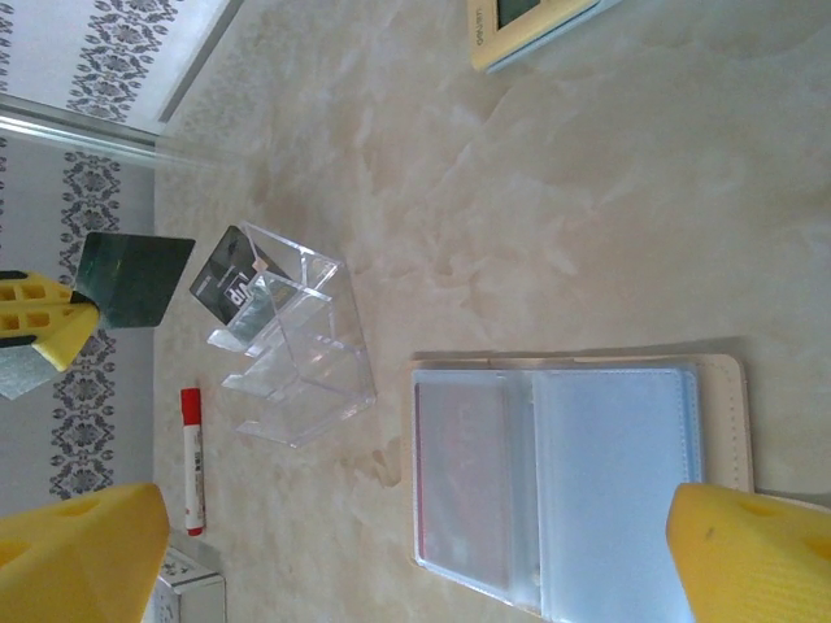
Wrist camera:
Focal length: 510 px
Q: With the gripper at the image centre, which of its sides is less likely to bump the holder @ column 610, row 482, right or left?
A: left
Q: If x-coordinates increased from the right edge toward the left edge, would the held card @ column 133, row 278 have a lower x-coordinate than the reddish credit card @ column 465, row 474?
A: no
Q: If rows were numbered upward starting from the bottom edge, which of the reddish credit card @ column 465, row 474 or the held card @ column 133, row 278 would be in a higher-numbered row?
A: the held card
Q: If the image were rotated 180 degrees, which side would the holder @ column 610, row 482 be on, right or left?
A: left
